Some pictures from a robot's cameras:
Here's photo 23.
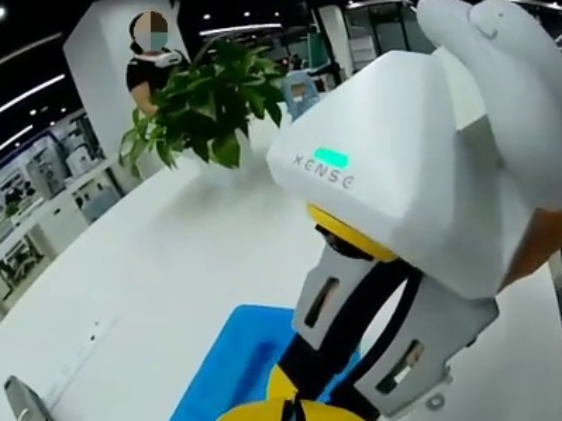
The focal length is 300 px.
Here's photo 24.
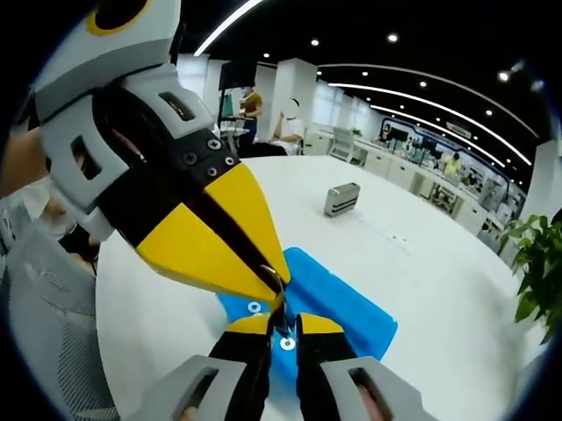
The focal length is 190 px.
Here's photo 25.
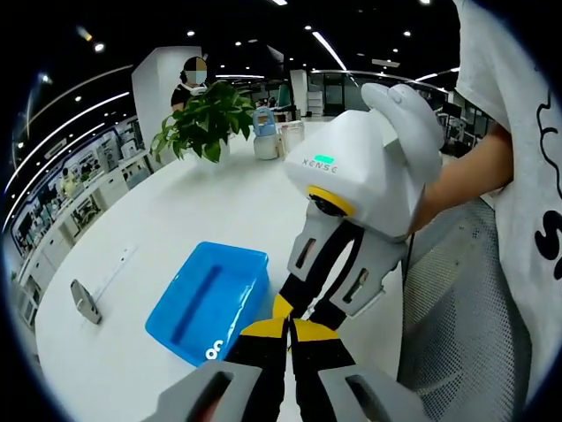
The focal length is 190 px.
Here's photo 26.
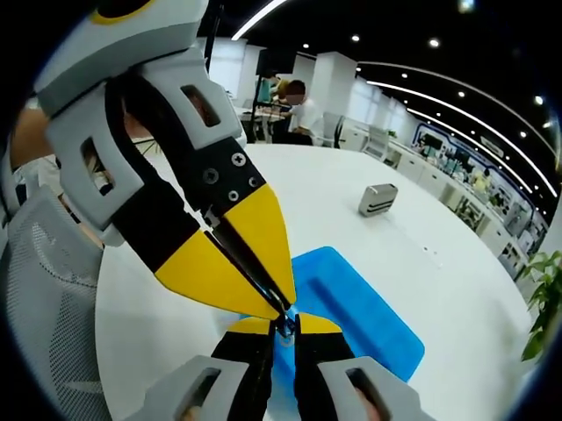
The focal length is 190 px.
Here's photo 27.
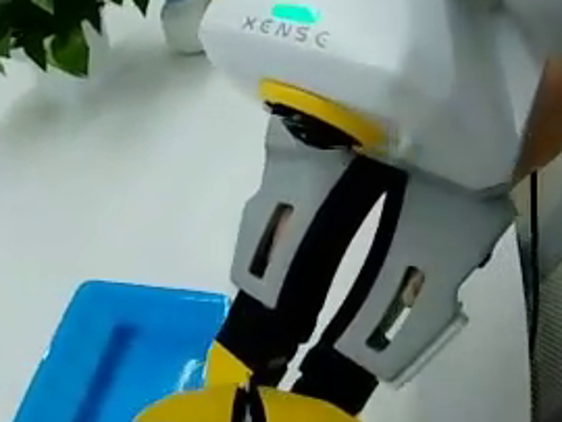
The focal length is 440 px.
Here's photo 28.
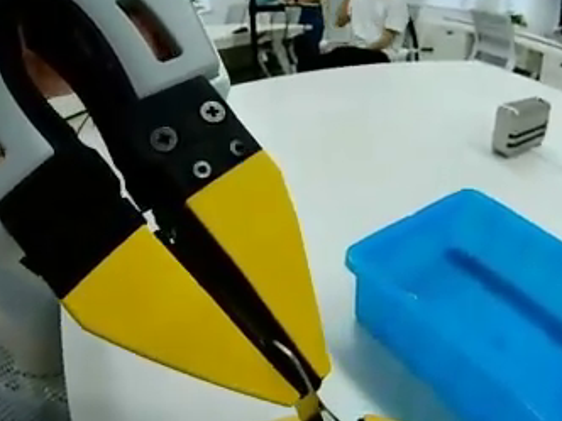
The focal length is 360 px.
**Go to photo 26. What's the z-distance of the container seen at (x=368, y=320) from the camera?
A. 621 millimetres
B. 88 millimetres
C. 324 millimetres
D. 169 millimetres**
D

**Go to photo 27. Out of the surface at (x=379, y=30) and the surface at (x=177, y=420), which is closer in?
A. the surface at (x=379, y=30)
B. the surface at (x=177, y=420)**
A

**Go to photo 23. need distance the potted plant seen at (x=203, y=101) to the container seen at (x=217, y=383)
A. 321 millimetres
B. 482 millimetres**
B

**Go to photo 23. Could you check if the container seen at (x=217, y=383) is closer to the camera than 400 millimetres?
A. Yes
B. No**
A

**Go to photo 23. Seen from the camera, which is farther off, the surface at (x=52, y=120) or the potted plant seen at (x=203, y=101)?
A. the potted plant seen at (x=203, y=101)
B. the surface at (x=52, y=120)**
B

